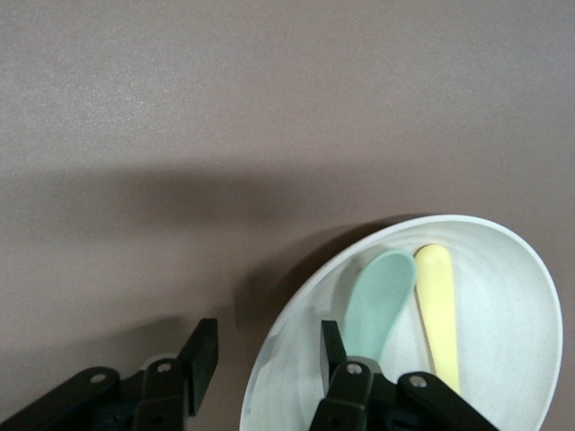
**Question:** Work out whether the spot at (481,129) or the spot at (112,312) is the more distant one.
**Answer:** the spot at (481,129)

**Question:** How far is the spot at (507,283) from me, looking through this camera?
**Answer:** approximately 21.3 cm

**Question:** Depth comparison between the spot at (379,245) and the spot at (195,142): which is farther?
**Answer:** the spot at (379,245)

